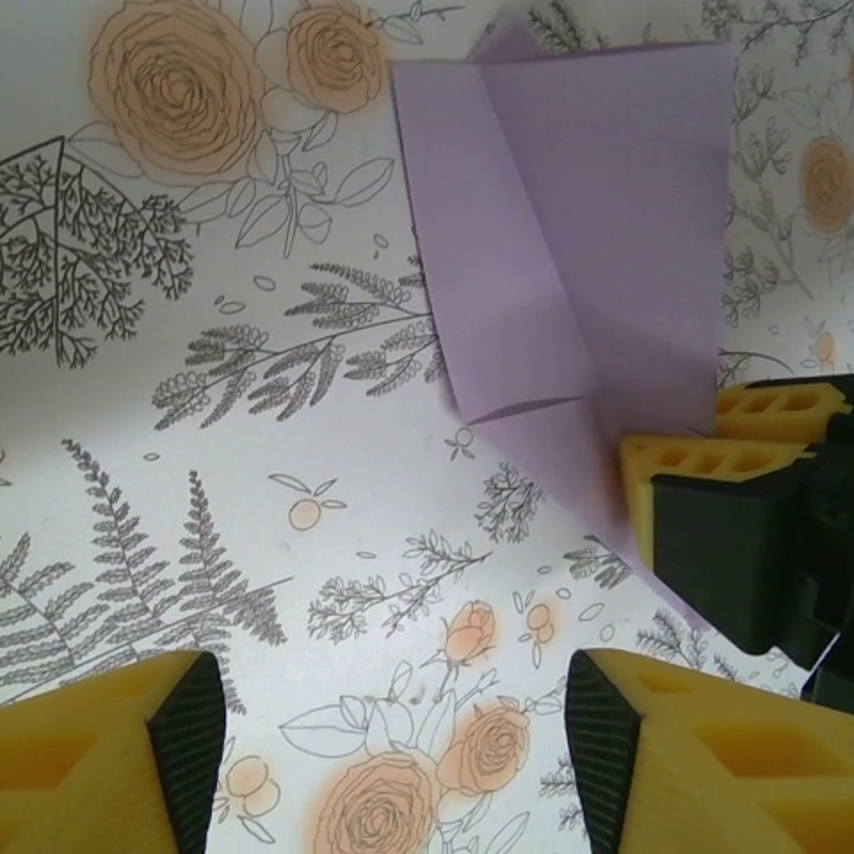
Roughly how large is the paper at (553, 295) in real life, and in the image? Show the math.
True size ≈ 12.8 cm
Opposite edges: (546, 488), (563, 57)
Size in the image = √((563 - 546)² + (488 - 57)²) = 431 px
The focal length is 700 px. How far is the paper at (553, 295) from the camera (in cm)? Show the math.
Depth = focal length × true size / size in the image = 700 × 12.8 / 431 = 20.8 cm
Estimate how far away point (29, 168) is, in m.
0.143
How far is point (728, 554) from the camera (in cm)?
17.8
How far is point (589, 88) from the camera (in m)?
0.196
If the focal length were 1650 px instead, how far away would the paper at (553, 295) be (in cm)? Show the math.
Depth = focal length × true size / size in the image = 1650 × 12.8 / 431 = 49.0 cm
